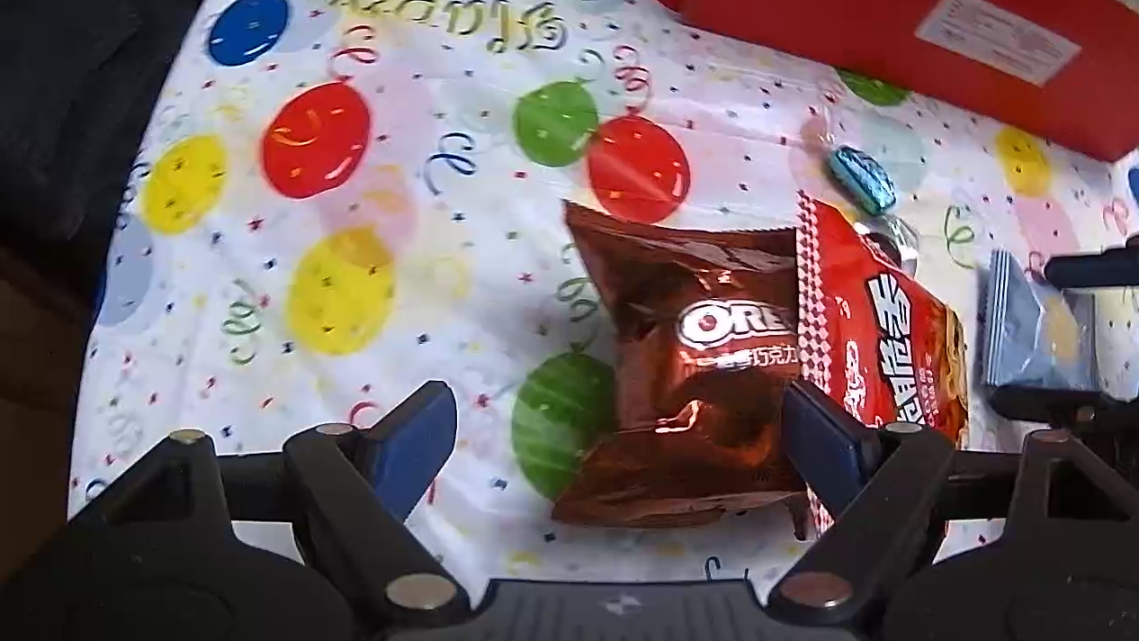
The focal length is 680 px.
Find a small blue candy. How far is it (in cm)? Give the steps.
Location: (854, 170)
Opposite edges: (838, 147), (887, 209)
Apparent size = √((887 - 838)² + (209 - 147)²) = 79 px
True size ≈ 3.3 cm
Distance from the camera = focal length × true size / apparent size = 680 × 3.3 / 79 = 28.4 cm
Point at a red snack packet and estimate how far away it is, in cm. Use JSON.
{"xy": [884, 348], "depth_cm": 18.0}
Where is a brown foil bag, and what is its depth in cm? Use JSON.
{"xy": [704, 308], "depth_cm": 16.5}
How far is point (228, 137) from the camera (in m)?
0.23
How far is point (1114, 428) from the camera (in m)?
0.18
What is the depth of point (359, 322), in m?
0.22
